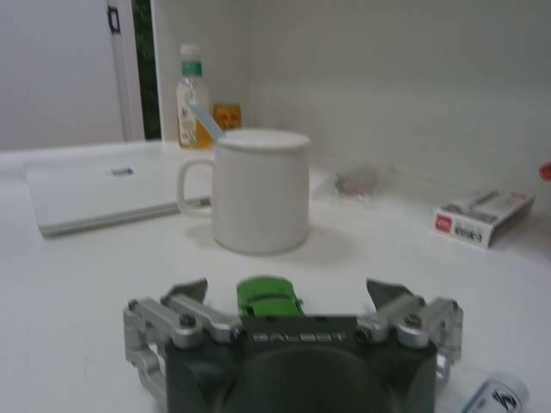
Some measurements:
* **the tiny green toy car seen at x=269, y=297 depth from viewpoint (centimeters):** 20.2
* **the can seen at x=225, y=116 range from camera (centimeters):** 74.4
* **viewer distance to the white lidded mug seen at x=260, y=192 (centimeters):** 27.7
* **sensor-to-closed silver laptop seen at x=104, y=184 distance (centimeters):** 43.6
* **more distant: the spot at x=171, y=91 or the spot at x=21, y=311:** spot at x=171, y=91
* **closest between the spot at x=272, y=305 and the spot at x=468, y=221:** spot at x=272, y=305
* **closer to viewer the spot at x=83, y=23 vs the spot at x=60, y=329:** spot at x=60, y=329
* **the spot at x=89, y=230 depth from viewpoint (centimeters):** 32.8
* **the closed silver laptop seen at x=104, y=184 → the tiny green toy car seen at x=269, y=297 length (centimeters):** 32.9
